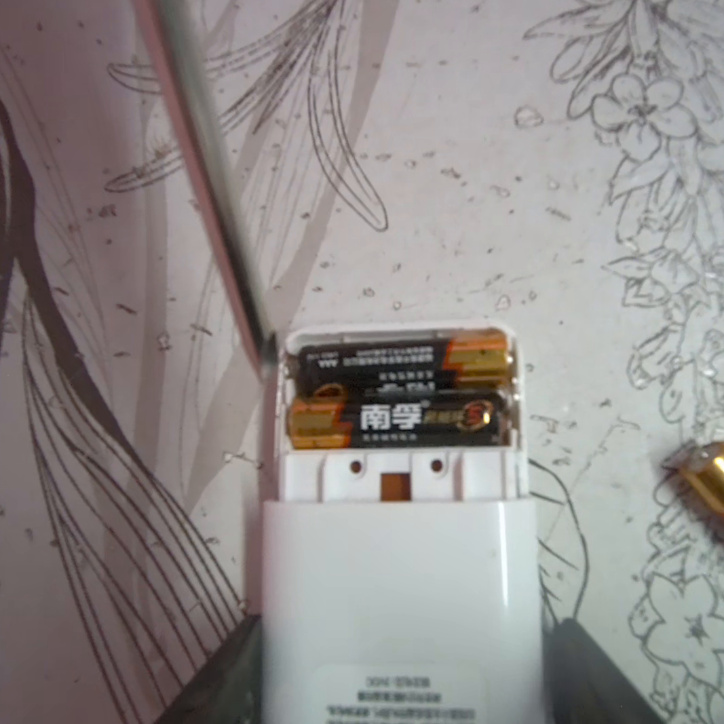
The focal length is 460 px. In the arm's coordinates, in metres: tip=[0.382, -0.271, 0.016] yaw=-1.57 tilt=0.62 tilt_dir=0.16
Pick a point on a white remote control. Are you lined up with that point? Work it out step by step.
White remote control: at (397, 585)
Going straight down, the gripper lands at: (405, 648)
Offset right in the picture ≈ 0.001 m
Offset up in the picture ≈ 0.015 m
Picture right, in the arm's axes = (cos(yaw), sin(yaw)) = (cos(-1.57), sin(-1.57)) = (0.001, -1.000)
Picture up, in the arm's axes = (-sin(yaw), cos(yaw)) = (1.000, 0.001)
Move = offset right × picture right + offset up × picture up = 0.001 × (0.001, -1.000) + 0.015 × (1.000, 0.001) = (0.015, -0.001) m
New position = tip + move = (0.382, -0.271) + (0.015, -0.001) = (0.397, -0.272) m
Distance to move = √(0.015² + (-0.001)²) = 0.015 m
Lined up (within 0.02 m)? 0.015 < 0.02, so yes
